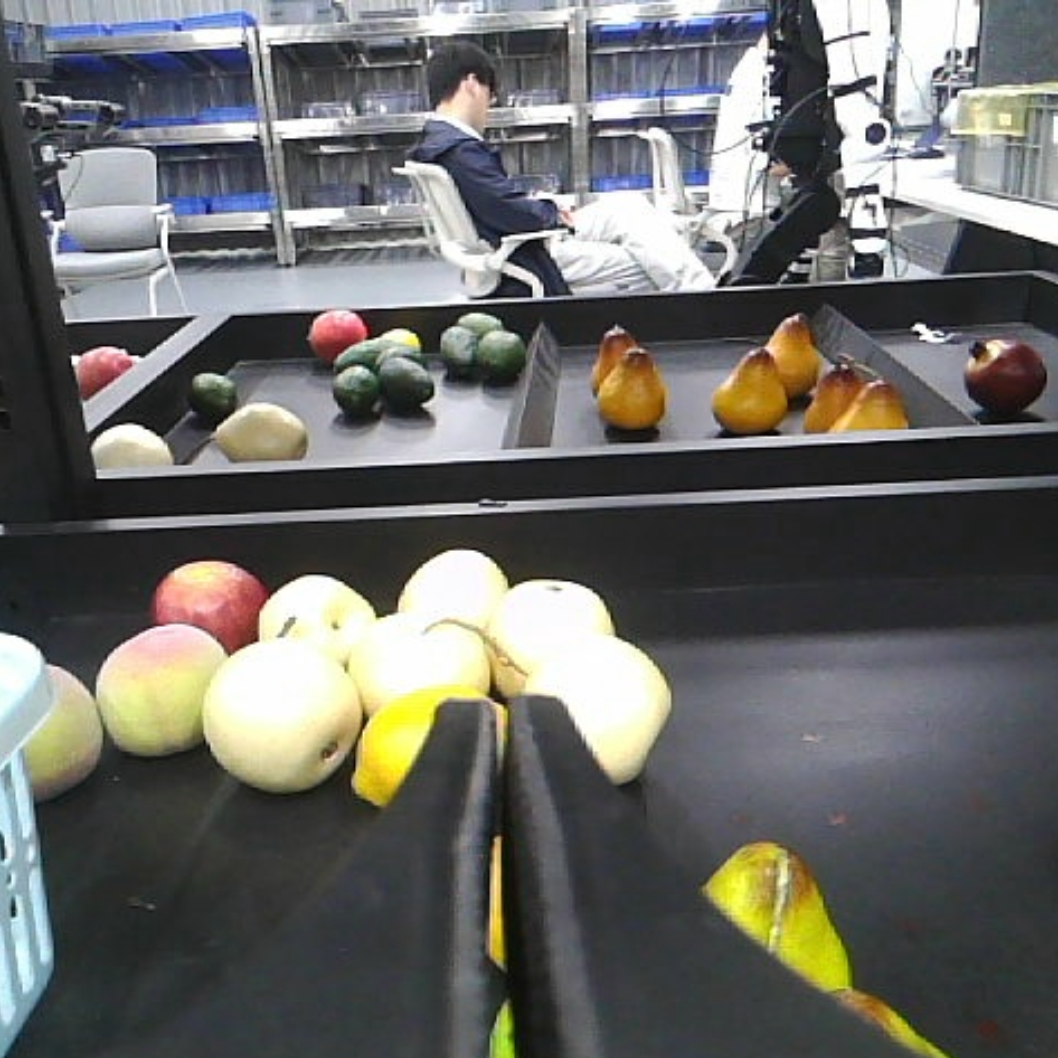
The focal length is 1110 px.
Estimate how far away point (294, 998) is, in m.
0.065
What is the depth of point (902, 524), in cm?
80.9
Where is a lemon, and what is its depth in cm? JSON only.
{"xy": [394, 737], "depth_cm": 56.5}
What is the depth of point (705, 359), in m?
1.475
